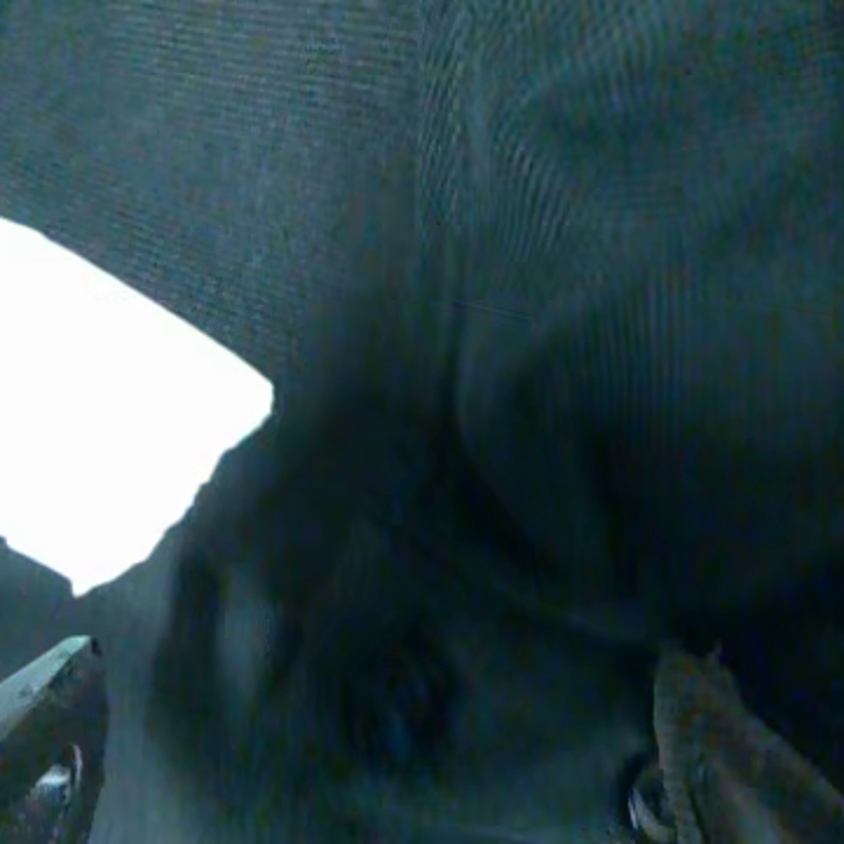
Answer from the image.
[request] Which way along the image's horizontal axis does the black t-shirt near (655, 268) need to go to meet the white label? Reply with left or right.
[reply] left
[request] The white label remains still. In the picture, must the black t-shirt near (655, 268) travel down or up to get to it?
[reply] down
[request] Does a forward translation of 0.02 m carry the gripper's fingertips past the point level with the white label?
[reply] Nope
